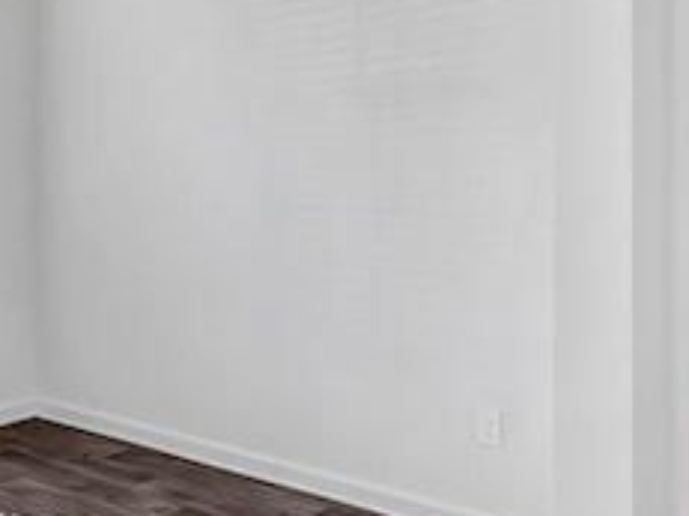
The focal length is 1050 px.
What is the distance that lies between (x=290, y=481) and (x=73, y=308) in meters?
1.39

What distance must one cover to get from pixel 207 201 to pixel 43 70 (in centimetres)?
117

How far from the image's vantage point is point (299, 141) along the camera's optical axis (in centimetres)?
394

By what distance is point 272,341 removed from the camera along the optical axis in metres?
4.12

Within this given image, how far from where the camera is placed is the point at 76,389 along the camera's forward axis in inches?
190

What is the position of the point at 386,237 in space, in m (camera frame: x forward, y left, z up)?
(3.75, -0.14, 0.08)

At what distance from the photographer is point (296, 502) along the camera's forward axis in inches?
155

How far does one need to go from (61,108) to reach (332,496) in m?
2.12

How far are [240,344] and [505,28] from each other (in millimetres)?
1668

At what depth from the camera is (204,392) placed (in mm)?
4365

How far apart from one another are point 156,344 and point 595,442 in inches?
87.4

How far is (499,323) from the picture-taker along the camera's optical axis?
351 centimetres

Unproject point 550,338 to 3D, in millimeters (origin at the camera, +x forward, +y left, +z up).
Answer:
(3424, -638, -243)

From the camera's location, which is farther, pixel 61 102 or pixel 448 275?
pixel 61 102

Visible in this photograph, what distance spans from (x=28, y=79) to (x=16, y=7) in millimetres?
336

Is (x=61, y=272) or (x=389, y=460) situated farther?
(x=61, y=272)

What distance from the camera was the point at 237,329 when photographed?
4.23 metres

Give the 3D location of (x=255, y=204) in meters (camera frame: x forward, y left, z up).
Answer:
(4.11, 0.36, 0.22)

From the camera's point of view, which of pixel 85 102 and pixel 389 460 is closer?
pixel 389 460

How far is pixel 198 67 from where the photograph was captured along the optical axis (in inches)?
165

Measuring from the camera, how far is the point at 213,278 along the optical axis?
4283 mm
